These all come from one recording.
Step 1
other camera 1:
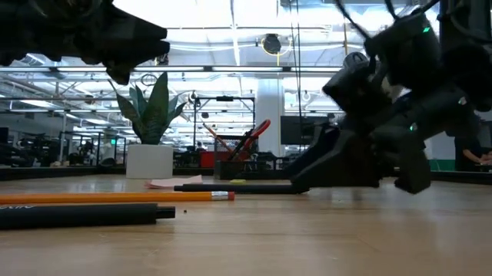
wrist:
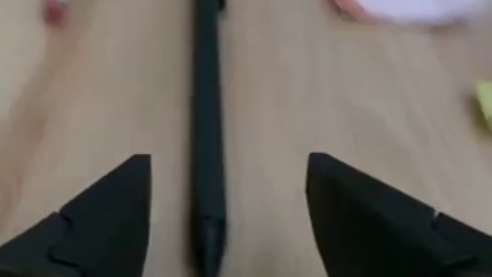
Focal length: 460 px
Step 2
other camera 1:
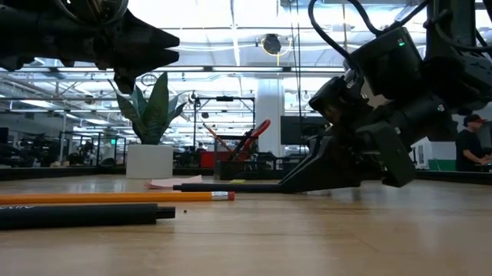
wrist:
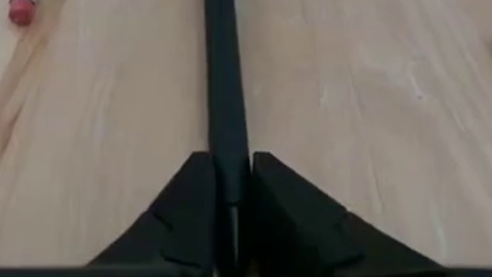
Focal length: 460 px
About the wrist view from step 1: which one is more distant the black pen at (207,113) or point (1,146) The black pen at (207,113)
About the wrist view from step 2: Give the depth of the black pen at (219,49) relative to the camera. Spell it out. Thirteen centimetres
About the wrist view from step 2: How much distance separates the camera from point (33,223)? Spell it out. Ten centimetres
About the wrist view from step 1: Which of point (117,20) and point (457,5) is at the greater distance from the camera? Point (457,5)
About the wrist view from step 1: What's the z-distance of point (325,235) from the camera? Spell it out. Ten centimetres
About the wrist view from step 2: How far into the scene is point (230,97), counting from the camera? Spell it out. Twelve centimetres
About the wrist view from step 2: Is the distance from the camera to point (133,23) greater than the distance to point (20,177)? Yes
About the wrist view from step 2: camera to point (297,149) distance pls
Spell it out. Twelve centimetres
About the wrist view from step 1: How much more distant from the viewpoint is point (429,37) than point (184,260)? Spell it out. Ten centimetres
